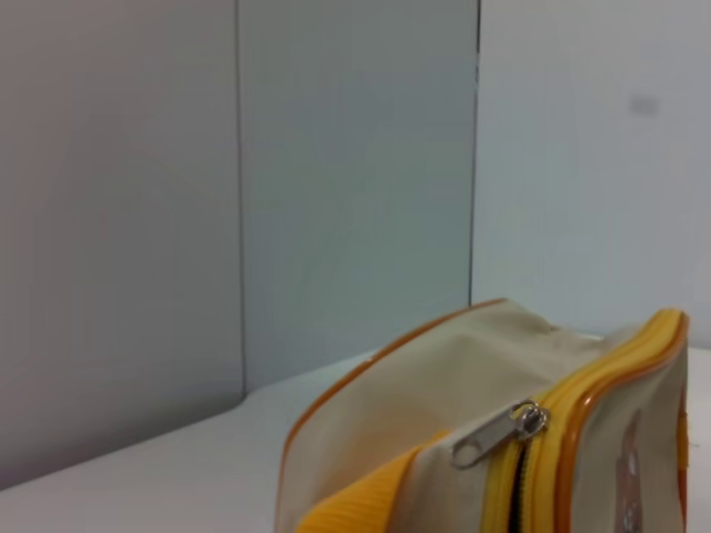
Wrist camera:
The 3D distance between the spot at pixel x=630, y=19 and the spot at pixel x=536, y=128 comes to 147 millimetres.
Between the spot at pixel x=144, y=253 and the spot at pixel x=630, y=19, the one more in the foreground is the spot at pixel x=144, y=253.
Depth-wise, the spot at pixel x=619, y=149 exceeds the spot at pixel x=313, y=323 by 101 millimetres.
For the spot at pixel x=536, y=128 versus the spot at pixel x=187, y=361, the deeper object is the spot at pixel x=536, y=128.
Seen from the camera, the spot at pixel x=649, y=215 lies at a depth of 738 millimetres.
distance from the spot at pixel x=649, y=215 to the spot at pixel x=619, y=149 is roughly 80 millimetres
